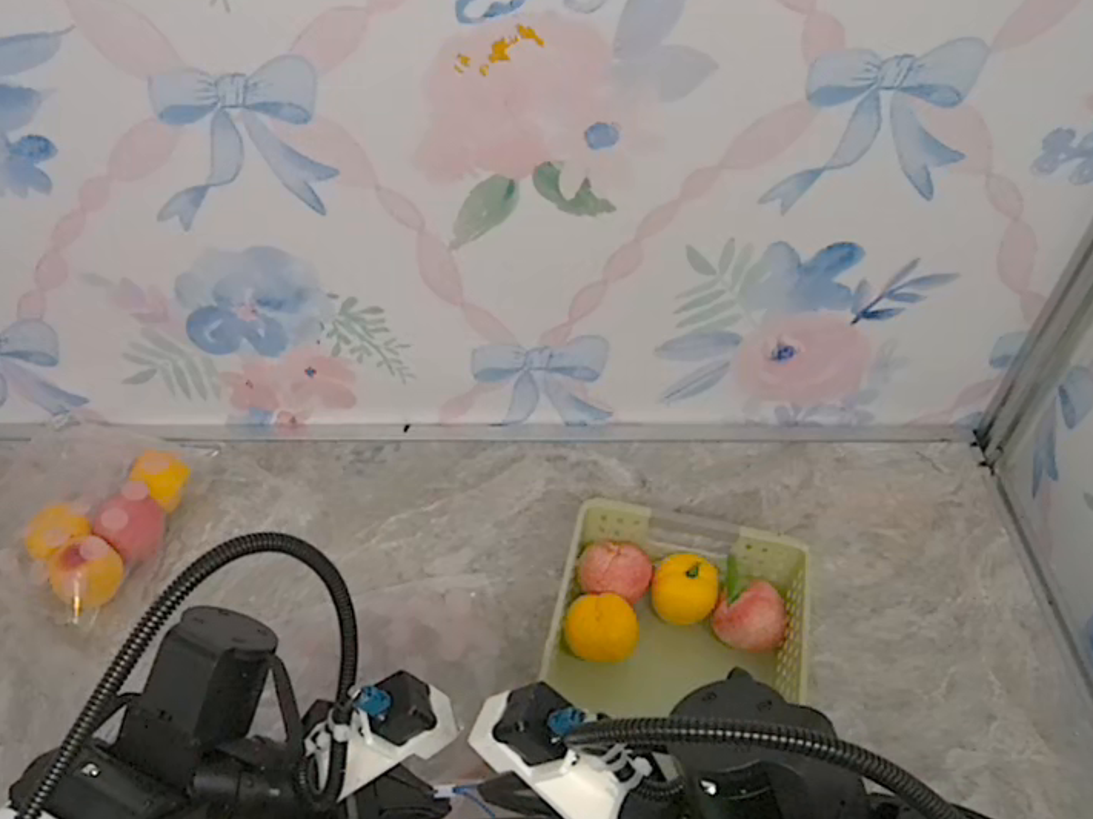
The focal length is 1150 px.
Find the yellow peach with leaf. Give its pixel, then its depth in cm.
(684, 589), 104.0 cm
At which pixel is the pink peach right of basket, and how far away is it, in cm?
(754, 621), 100.7 cm
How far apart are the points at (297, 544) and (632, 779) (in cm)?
20.5
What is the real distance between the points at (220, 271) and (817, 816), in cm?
80.4
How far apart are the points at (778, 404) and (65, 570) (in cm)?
76.9
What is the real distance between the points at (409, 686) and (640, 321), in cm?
64.6
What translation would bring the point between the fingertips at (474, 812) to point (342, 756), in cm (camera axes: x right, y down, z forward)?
-7.7, -4.0, -4.0
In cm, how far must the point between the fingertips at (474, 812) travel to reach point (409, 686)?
9.5
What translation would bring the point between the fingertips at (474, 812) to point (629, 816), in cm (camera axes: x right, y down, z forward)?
7.3, -1.8, -8.8
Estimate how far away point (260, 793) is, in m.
0.662
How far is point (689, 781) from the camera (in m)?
0.518
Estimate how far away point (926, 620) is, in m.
1.080
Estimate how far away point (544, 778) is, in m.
0.571
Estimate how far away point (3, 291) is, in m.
1.127
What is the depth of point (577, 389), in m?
1.225
